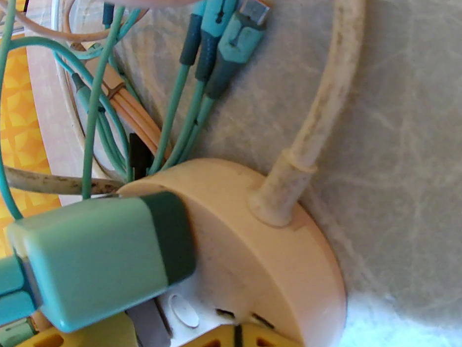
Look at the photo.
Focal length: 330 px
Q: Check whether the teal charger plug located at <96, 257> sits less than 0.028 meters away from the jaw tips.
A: no
